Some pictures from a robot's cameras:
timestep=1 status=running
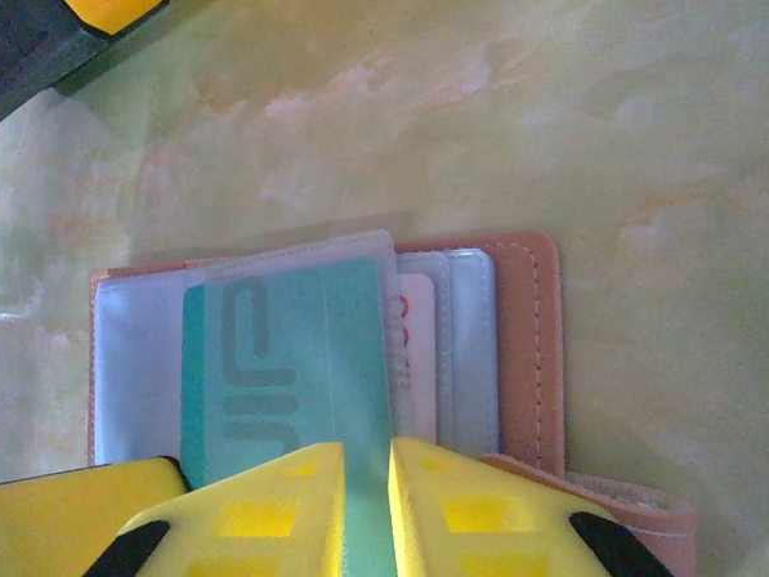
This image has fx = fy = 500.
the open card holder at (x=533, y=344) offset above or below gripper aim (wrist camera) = Up by 24 mm.
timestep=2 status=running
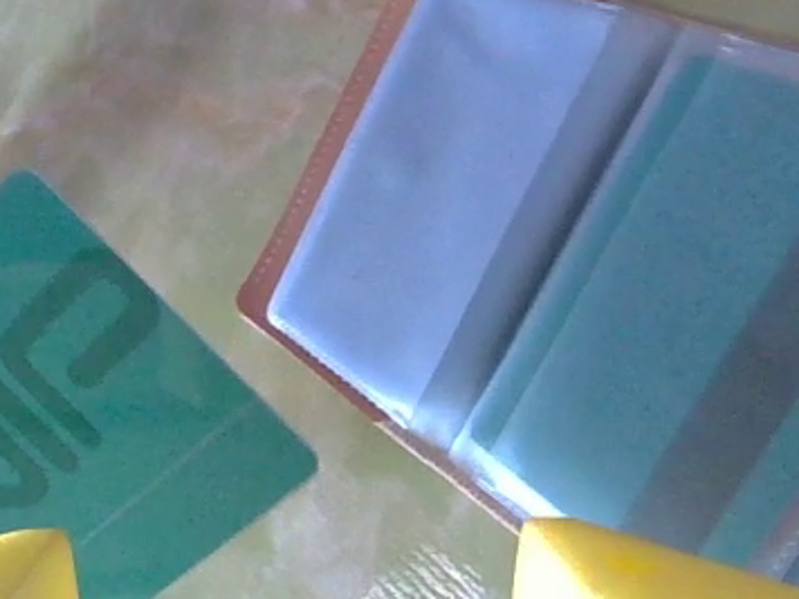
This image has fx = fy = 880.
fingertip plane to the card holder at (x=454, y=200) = 105 mm.
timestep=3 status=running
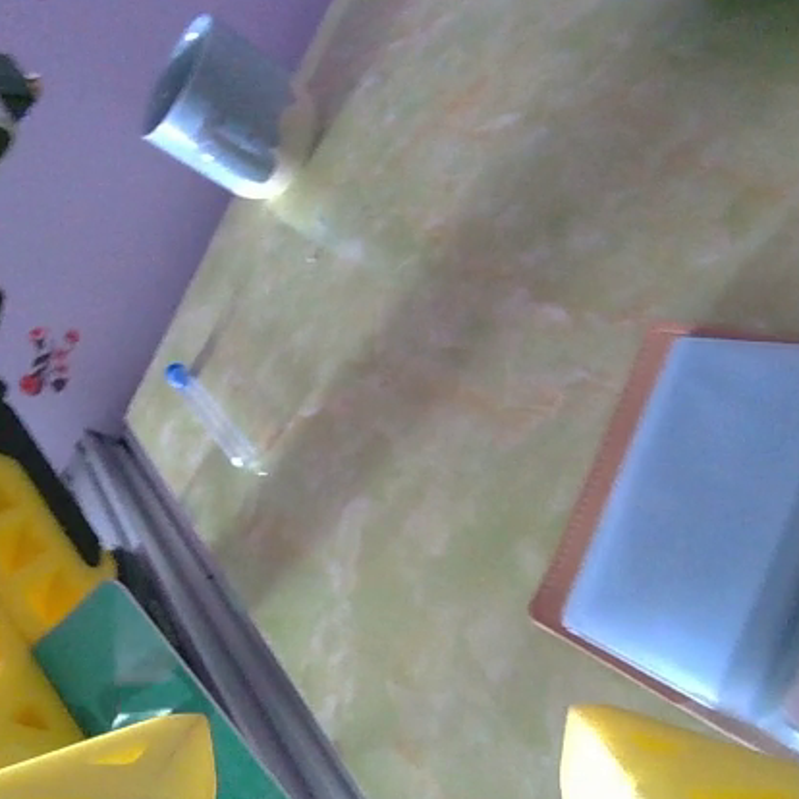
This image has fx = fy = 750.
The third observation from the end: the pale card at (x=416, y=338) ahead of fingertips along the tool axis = 10 mm.
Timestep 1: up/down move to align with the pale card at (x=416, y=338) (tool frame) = Up by 21 mm.
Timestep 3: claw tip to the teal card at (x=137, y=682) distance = 48 mm.
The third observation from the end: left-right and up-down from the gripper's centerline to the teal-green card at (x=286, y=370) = Left by 17 mm and up by 8 mm.
